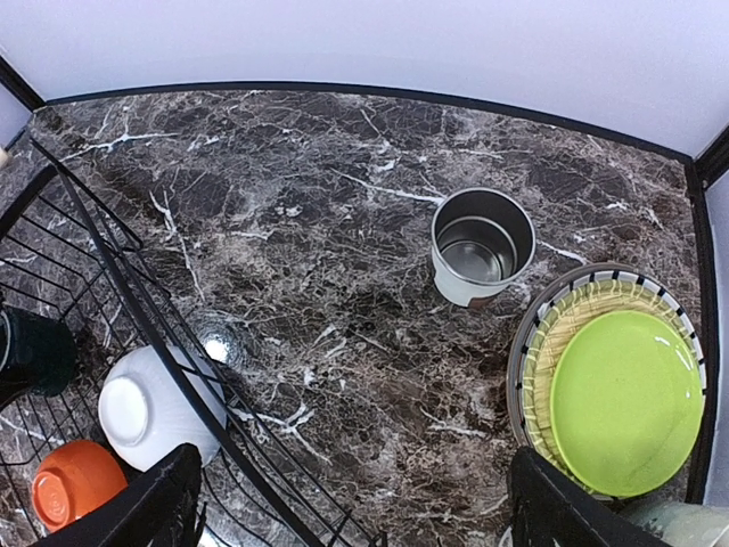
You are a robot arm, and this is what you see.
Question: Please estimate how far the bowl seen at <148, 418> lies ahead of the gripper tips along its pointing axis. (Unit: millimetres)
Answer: The bowl seen at <148, 418> is 111 millimetres ahead.

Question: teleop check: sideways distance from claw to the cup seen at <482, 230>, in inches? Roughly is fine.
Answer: Close to 4 inches right.

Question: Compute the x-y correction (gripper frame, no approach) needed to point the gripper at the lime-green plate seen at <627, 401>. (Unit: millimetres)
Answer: Move 219 millimetres right and 112 millimetres down.

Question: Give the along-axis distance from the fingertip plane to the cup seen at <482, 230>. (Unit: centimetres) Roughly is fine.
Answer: Around 25 centimetres to go.

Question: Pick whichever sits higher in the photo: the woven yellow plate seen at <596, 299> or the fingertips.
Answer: The woven yellow plate seen at <596, 299> is higher in the photo.

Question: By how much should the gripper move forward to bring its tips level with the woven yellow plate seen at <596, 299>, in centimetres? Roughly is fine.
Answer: 19 centimetres forward.

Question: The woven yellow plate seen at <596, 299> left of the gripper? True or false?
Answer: false

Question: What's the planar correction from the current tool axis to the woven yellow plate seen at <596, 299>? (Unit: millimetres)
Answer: Move 201 millimetres right and 54 millimetres down.

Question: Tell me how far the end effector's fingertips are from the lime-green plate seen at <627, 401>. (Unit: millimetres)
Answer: Something like 273 millimetres.

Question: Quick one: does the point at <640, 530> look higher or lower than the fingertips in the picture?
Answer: In the picture, the point at <640, 530> appears lower than the fingertips.

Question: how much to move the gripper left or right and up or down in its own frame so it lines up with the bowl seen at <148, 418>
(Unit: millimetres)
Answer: Move the gripper 149 millimetres left and 111 millimetres down.

